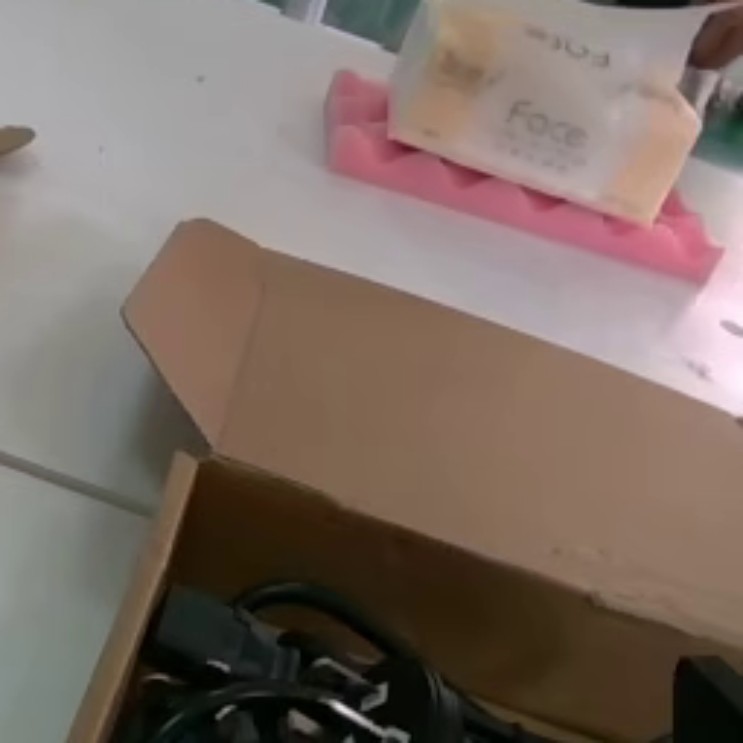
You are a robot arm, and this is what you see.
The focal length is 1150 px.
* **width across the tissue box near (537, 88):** 0.102 meters
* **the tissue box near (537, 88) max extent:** 0.166 meters
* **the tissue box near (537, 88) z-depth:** 0.621 meters
